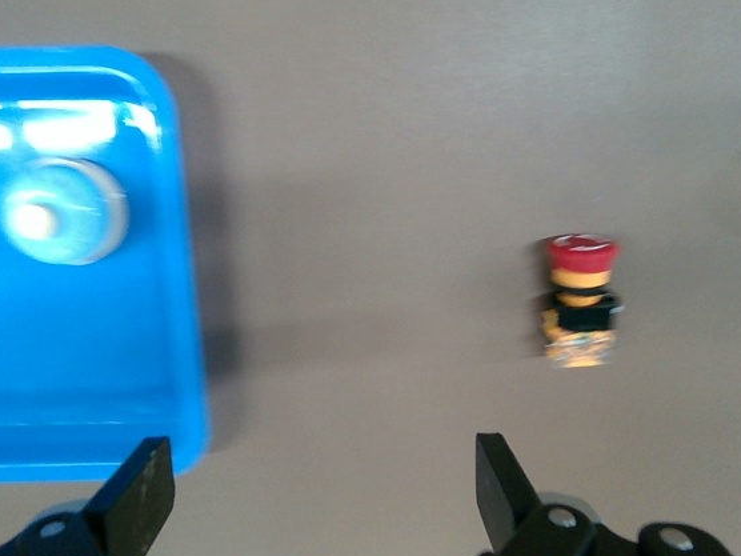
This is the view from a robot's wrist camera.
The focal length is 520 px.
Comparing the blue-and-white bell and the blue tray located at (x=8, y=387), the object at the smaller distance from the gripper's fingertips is the blue-and-white bell.
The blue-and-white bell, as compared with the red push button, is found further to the left in the image.
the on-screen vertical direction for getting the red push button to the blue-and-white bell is up
